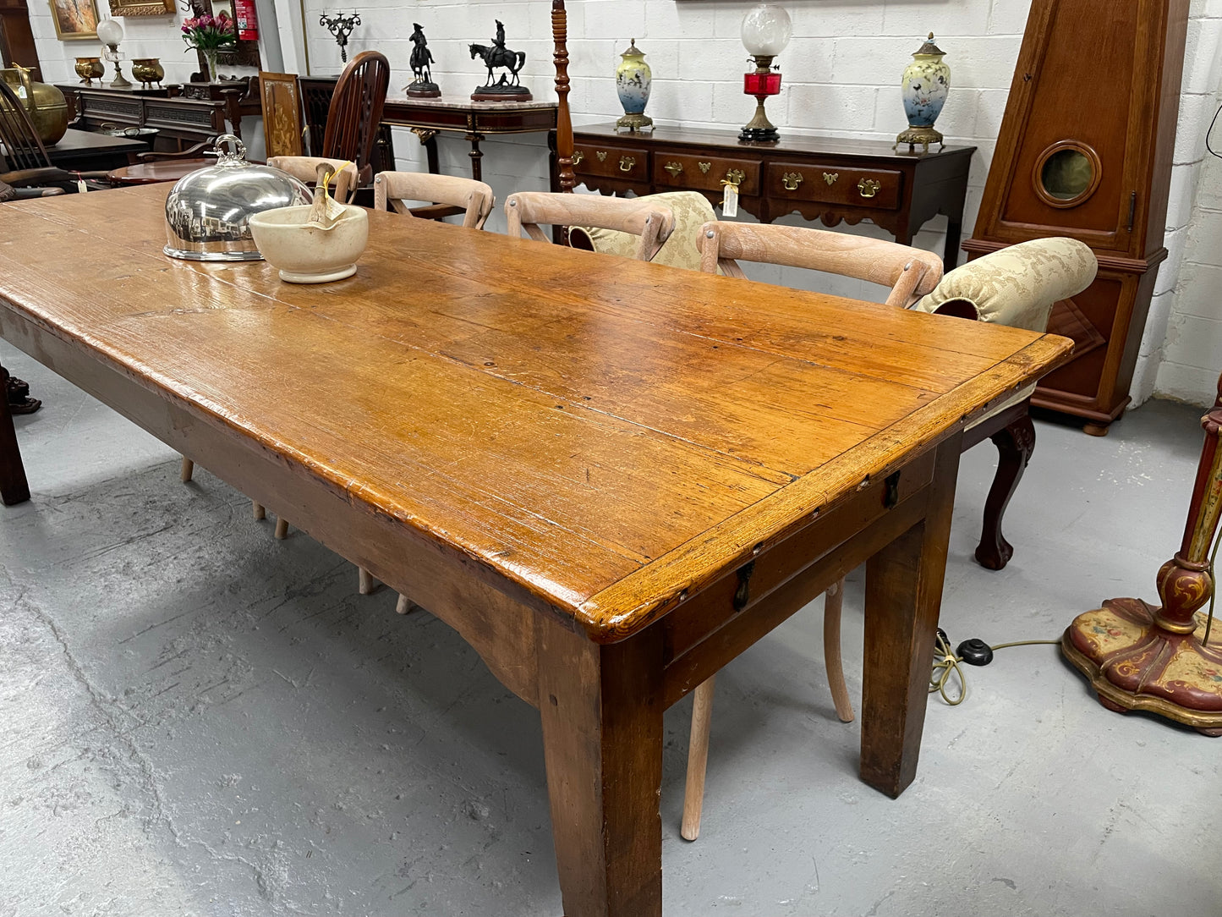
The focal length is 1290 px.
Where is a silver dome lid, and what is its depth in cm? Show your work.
Location: (225, 205)
Endpoints: (162, 249), (279, 169)
Apparent span = √((279 - 162)² + (249 - 169)²) = 142 px
Actual span ≈ 32.5 cm
Distance from the camera = focal length × actual span / apparent span = 1290 × 32.5 / 142 = 295.2 cm
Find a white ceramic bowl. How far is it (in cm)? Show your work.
Location: (310, 244)
Endpoints: (252, 238), (364, 247)
Apparent span = √((364 - 252)² + (247 - 238)²) = 112 px
Actual span ≈ 23.7 cm
Distance from the camera = focal length × actual span / apparent span = 1290 × 23.7 / 112 = 273.0 cm
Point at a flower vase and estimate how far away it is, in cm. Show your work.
Location: (924, 95)
Endpoints: (911, 150), (931, 32)
Apparent span = √((931 - 911)² + (150 - 32)²) = 120 px
Actual span ≈ 40.0 cm
Distance from the camera = focal length × actual span / apparent span = 1290 × 40.0 / 120 = 430.0 cm
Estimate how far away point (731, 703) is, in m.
2.865
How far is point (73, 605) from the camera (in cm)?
323.0
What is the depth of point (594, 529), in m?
1.794
